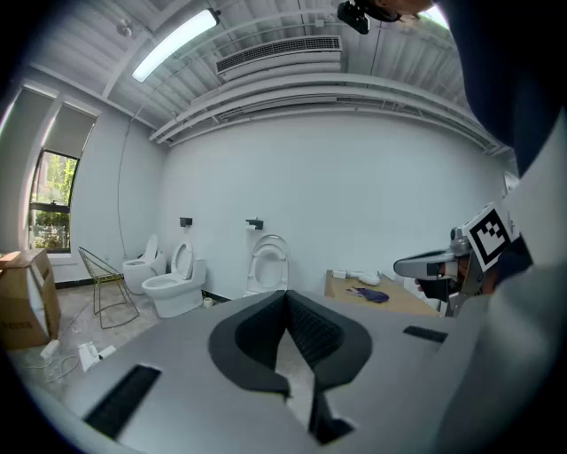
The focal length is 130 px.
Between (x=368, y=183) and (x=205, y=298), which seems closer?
(x=368, y=183)

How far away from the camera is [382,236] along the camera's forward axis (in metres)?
1.19

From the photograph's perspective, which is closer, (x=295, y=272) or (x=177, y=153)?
(x=295, y=272)

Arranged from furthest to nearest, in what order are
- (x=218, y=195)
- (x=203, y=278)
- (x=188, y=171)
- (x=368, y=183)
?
(x=188, y=171) > (x=218, y=195) > (x=203, y=278) > (x=368, y=183)

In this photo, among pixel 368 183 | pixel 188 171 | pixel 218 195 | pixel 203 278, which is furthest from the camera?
pixel 188 171

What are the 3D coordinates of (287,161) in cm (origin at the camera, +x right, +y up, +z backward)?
(4.5, 73.1, -144.0)

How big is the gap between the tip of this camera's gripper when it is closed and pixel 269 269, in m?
1.13

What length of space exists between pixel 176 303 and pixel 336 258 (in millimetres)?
1784

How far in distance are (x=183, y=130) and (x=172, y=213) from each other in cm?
160.4

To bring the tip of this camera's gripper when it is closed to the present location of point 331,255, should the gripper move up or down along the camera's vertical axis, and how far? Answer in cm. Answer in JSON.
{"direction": "down", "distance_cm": 24.8}

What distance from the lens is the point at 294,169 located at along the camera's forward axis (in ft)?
4.65

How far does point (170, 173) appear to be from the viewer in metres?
1.93

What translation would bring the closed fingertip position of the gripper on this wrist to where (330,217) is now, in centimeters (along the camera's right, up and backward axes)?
(46.1, 13.7, -120.2)

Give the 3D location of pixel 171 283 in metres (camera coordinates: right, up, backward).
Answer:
(-1.197, -0.613, -1.123)

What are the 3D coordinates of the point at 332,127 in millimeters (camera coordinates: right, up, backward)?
(586, 1180, -1338)

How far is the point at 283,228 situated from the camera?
1.42 meters

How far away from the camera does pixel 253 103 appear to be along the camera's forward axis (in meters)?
1.35

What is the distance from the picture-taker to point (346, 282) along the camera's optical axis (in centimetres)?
99.1

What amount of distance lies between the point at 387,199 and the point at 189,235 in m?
2.56

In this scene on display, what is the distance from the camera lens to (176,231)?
180.2 centimetres

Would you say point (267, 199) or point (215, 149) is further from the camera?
point (215, 149)

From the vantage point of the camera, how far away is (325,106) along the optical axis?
1.29 m

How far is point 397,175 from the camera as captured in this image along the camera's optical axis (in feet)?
3.81

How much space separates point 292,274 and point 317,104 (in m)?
2.09

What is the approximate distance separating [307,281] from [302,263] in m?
0.20

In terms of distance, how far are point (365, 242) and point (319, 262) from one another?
0.51m

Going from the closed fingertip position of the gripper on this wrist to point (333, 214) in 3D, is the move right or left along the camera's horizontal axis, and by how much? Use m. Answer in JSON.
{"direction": "right", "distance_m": 0.498}
